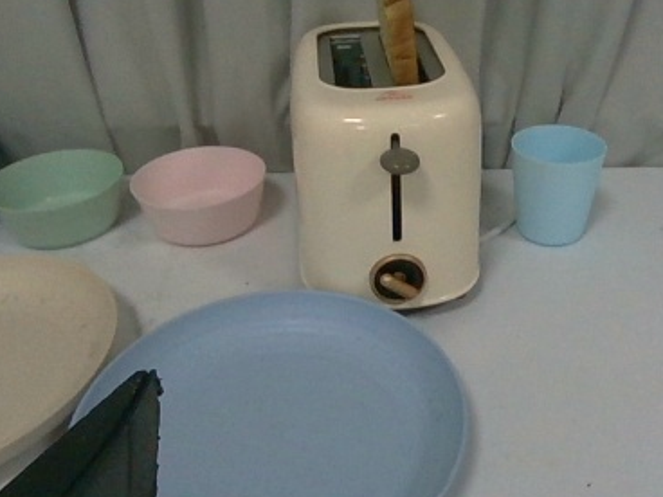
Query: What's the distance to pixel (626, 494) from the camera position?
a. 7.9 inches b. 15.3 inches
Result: b. 15.3 inches
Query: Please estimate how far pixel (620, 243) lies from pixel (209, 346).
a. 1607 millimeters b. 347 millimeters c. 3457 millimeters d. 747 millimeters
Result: b. 347 millimeters
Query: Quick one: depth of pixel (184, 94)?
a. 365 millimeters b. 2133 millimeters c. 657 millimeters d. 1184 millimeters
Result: c. 657 millimeters
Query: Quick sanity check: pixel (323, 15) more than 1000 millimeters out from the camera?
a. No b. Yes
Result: a. No
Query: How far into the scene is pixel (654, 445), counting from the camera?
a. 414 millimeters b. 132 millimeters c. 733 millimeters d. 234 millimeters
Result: a. 414 millimeters
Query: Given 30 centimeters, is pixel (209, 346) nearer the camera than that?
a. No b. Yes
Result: a. No
